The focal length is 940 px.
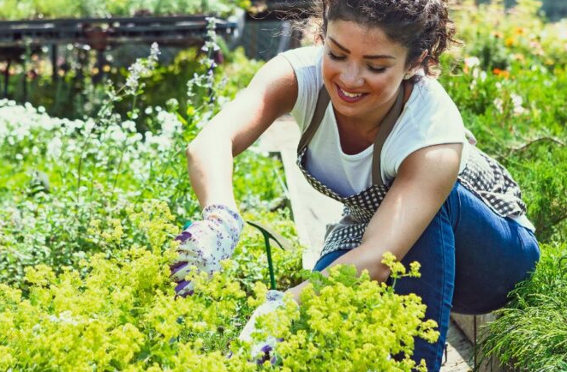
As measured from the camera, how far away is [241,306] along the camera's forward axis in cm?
266

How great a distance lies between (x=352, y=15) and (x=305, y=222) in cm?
166

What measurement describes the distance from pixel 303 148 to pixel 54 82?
481 centimetres

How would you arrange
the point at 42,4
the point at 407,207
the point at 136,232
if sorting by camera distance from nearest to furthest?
the point at 407,207 → the point at 136,232 → the point at 42,4

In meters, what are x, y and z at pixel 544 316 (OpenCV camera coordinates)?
(0.67, 0.33, 2.39)

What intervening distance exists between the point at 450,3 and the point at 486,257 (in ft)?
2.24

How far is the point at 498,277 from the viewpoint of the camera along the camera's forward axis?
8.32ft

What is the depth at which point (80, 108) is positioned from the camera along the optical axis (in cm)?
644

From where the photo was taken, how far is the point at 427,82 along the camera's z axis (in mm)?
2371

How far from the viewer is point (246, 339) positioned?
1929mm

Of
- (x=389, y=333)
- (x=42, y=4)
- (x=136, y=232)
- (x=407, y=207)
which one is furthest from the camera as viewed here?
(x=42, y=4)

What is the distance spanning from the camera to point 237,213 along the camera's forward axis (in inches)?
81.5

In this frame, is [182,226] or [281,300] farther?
[182,226]

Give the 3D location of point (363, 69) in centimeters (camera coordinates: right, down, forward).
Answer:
(18, -27, 216)

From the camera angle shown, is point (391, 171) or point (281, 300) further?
point (391, 171)

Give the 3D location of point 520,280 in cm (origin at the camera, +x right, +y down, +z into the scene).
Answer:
(66, 26, 261)

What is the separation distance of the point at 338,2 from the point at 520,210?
83 centimetres

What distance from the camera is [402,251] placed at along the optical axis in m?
2.11

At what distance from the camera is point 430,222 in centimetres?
223

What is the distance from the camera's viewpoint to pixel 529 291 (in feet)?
8.38

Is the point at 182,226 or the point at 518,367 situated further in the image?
the point at 182,226

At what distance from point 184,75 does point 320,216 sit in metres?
3.00

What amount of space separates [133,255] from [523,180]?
1761 mm
